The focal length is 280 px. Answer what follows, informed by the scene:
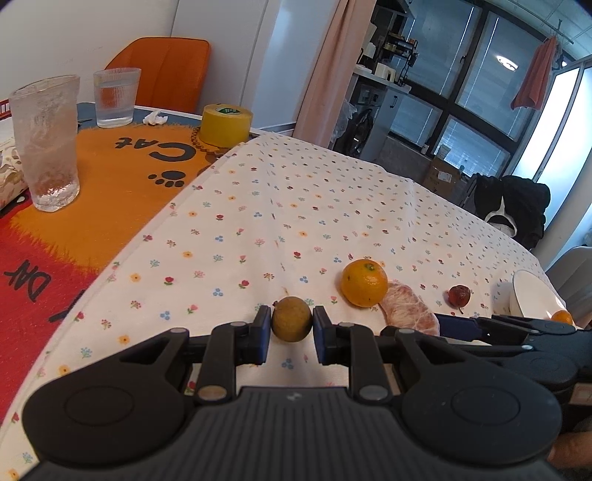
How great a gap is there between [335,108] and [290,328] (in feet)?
4.057

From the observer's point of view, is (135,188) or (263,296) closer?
(263,296)

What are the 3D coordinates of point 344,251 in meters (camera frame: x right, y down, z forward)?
(0.050, 0.003, 0.271)

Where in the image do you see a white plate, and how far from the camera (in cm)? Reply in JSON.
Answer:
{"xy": [529, 293], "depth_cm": 29.5}

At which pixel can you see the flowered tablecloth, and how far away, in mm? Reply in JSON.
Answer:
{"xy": [258, 207], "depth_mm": 259}

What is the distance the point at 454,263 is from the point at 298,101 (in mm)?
975

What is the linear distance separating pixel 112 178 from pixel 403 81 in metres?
2.815

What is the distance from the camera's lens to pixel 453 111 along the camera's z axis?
2137 millimetres

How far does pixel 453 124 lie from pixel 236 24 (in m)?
2.396

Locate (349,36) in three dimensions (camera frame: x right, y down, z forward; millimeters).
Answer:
(236, -897, 900)

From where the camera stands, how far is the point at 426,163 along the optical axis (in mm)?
2409

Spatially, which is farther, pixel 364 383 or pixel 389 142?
pixel 389 142

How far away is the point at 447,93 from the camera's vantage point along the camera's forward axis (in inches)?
82.28

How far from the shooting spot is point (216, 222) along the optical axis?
0.247 meters

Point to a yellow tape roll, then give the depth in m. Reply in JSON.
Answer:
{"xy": [226, 124], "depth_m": 0.369}

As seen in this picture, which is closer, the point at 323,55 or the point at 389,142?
the point at 323,55

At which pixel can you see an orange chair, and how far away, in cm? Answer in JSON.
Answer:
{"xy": [162, 70], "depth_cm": 76.3}

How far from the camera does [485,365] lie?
60 millimetres

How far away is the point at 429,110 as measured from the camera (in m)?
2.283

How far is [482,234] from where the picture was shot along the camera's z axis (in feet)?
1.458

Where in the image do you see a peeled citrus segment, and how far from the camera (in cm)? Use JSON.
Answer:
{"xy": [409, 315], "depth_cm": 21.1}

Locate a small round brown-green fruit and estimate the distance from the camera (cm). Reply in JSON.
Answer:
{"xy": [292, 316], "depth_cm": 14.0}

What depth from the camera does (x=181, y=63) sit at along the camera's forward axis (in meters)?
0.743
